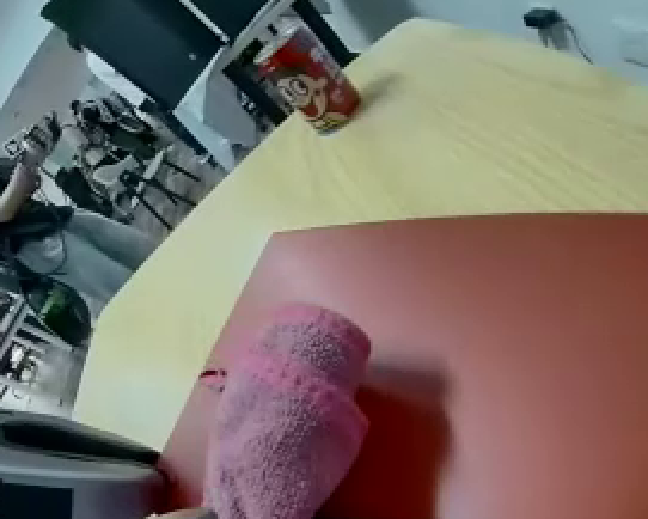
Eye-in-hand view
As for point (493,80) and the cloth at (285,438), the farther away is point (493,80).
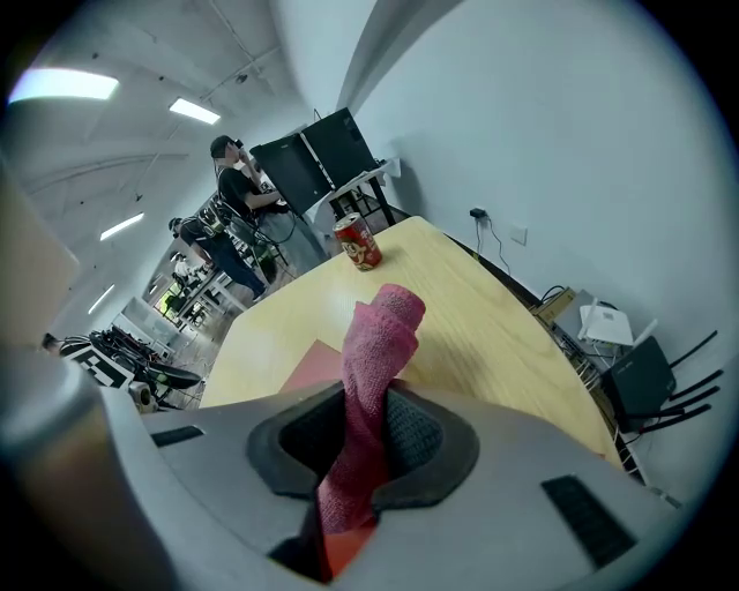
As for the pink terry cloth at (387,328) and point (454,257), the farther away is point (454,257).
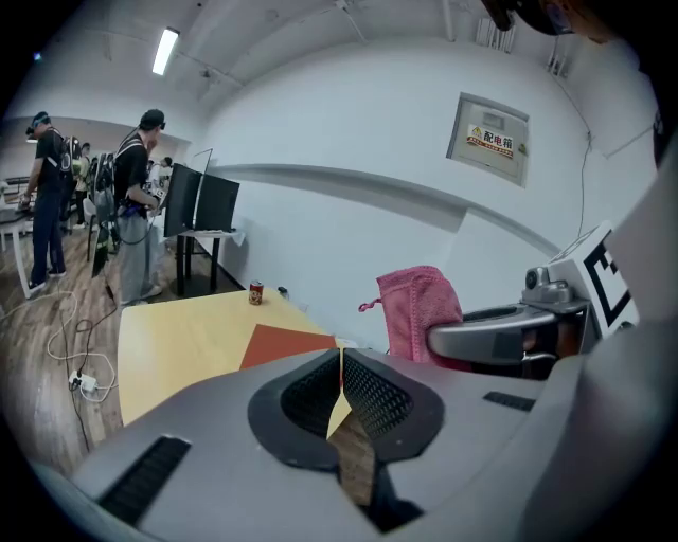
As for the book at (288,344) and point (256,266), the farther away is point (256,266).
